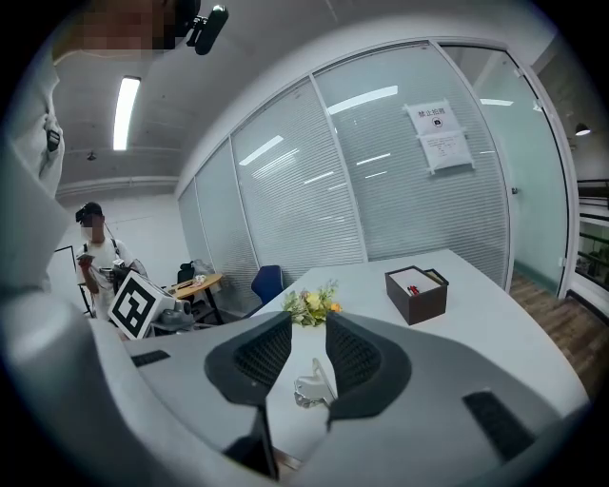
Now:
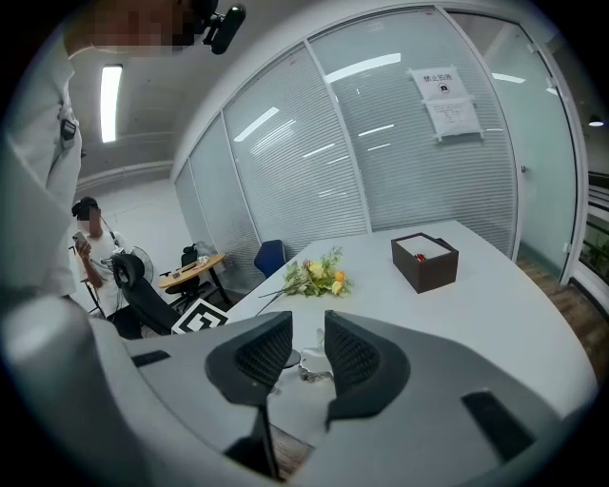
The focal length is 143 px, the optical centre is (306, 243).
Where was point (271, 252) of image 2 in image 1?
[269, 277]
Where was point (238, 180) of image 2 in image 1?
[240, 203]
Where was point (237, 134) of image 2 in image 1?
[242, 158]
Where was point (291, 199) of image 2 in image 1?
[291, 225]
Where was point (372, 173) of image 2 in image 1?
[369, 203]
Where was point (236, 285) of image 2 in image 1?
[231, 307]
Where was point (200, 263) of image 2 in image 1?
[196, 282]
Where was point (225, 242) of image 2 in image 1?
[223, 262]
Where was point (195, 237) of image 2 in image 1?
[193, 254]
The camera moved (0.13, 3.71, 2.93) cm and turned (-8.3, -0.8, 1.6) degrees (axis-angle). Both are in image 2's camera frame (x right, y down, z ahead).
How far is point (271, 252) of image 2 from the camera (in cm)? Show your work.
Match in image 1: (269, 277)
Lens distortion: small
With the camera's turn undone = (269, 277) rotated by (8.3, 0.8, -1.6) degrees = (273, 257)
Shift in y = 257 - 252 = 5 px, too small to triangulate
Depth ≈ 133.4 cm
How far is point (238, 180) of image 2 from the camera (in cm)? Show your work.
Match in image 1: (240, 203)
Lens distortion: too large to triangulate
Depth ≈ 134.1 cm
